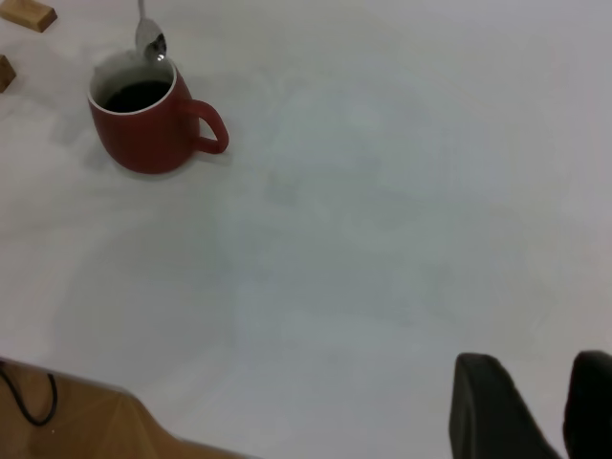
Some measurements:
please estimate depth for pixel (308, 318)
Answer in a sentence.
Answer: Pixel (308, 318) is at a depth of 49.6 centimetres.
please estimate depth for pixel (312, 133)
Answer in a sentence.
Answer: Pixel (312, 133) is at a depth of 59.8 centimetres.
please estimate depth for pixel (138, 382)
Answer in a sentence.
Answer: Pixel (138, 382) is at a depth of 46.9 centimetres.
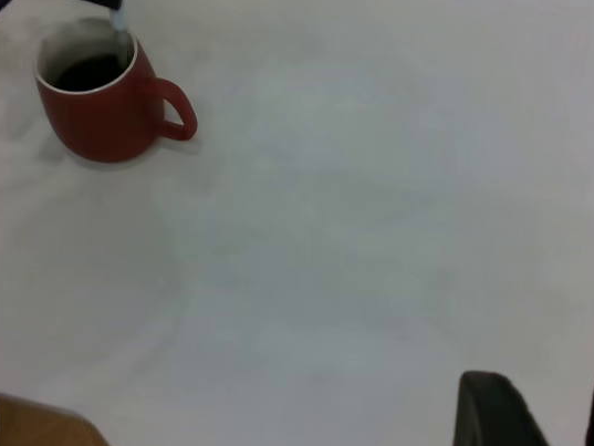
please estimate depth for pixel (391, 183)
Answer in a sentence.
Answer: Pixel (391, 183) is at a depth of 56.4 centimetres.
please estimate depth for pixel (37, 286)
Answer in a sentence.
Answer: Pixel (37, 286) is at a depth of 51.0 centimetres.
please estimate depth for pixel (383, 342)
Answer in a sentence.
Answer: Pixel (383, 342) is at a depth of 49.2 centimetres.
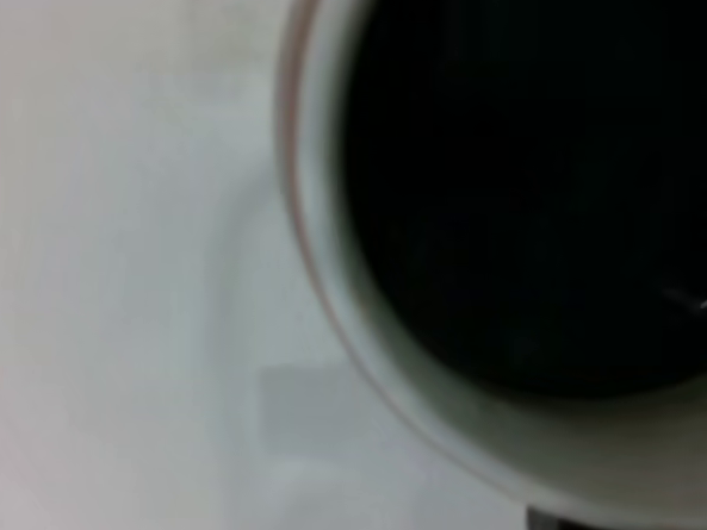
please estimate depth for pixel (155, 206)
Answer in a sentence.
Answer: Pixel (155, 206) is at a depth of 16.6 centimetres.
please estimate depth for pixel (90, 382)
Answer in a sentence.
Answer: Pixel (90, 382) is at a depth of 17.6 centimetres.
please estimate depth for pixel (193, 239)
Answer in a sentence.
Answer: Pixel (193, 239) is at a depth of 16.9 centimetres.
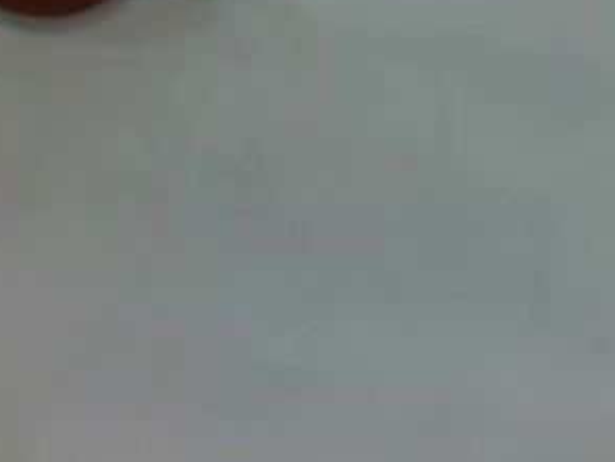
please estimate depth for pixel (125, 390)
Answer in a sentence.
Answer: Pixel (125, 390) is at a depth of 49.3 centimetres.
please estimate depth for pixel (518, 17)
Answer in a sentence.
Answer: Pixel (518, 17) is at a depth of 56.3 centimetres.
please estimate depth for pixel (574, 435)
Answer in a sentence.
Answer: Pixel (574, 435) is at a depth of 47.7 centimetres.
